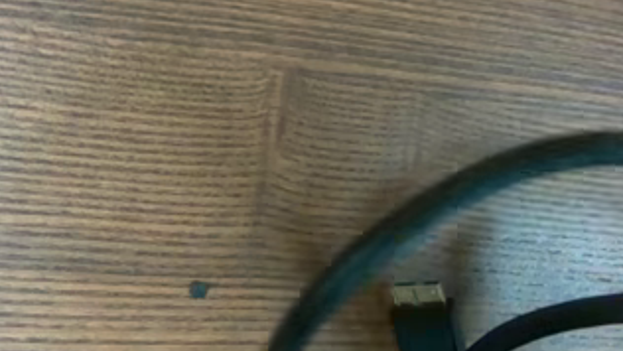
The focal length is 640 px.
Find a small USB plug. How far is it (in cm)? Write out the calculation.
Position in the image: (420, 324)
Edge pixels: (397, 339), (454, 334)
Size in pixels = √((454 − 397)² + (339 − 334)²) = 57 px
Actual size ≈ 1.4 cm
Depth = focal length × actual size ÷ size in pixels = 640 × 1.4 ÷ 57 = 15.7 cm
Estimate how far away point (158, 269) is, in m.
0.144
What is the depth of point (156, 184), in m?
0.142
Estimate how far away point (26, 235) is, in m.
0.135
